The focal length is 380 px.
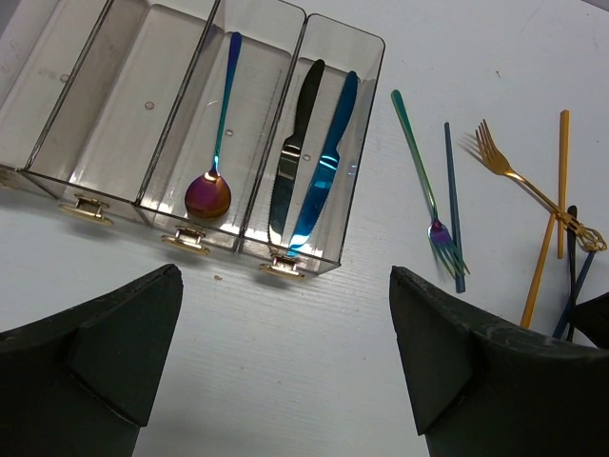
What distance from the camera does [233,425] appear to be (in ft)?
1.00

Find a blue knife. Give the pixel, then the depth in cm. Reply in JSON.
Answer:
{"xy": [328, 157], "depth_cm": 37.3}

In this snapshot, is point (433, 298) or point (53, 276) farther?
point (53, 276)

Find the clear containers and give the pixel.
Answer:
(124, 105)

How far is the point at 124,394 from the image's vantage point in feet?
0.33

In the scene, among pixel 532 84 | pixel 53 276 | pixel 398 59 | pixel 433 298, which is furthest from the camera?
pixel 532 84

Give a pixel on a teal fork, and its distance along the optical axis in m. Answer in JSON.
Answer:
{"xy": [419, 162], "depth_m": 0.394}

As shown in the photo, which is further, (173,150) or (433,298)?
(173,150)

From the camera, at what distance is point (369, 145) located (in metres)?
0.39

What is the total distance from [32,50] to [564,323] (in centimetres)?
58.9

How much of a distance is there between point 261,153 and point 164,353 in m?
0.26

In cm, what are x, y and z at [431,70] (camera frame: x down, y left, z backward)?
(-18.7, -15.6, -43.0)

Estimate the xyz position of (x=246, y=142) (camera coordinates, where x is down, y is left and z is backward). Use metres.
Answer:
(-0.087, 0.049, -0.363)

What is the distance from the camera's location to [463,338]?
0.262 ft

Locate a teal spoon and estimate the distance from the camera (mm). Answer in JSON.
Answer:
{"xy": [221, 124], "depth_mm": 360}

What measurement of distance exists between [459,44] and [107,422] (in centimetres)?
51.0

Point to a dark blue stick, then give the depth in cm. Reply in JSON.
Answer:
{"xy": [452, 205], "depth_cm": 39.2}

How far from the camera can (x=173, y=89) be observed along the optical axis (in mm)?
360

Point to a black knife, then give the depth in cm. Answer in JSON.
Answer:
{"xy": [295, 143], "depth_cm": 36.9}

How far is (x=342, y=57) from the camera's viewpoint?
386mm

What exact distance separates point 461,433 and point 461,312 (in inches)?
1.08

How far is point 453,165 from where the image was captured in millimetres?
406

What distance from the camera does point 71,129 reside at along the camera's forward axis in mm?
306
